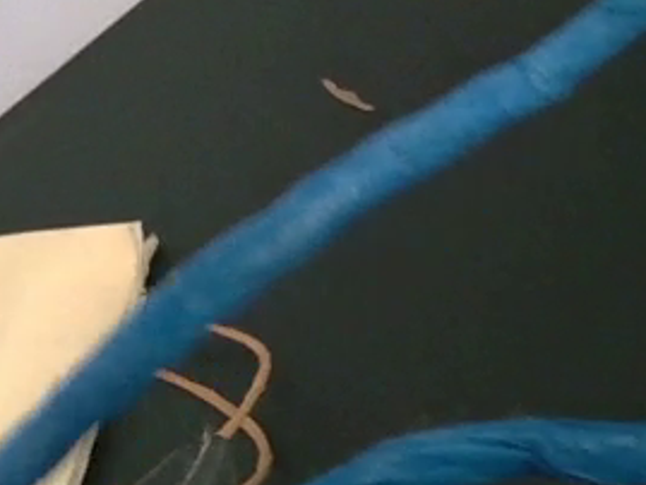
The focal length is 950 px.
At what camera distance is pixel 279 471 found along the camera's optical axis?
1.270ft

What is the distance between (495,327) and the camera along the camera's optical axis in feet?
1.27

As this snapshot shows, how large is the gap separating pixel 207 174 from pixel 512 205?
0.17 metres

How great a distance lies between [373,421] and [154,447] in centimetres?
9.8

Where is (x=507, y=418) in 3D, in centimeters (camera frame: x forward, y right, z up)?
(36.3, 7.2, -6.8)

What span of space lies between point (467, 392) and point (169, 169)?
0.715 ft

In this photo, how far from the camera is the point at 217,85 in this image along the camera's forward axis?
53.6 centimetres

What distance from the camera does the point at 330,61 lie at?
1.689ft

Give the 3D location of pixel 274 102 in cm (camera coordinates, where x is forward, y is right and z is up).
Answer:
(51.2, -2.5, 7.7)

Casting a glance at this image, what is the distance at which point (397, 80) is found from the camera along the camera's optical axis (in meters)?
0.49

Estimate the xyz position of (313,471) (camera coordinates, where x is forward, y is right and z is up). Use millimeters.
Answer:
(382, -3, -90)

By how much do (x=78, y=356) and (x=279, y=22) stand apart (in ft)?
0.74

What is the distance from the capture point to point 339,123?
48.3cm

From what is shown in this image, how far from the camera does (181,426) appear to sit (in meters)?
0.41

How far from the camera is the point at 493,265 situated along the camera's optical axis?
404mm

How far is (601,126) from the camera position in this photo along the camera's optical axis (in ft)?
1.39
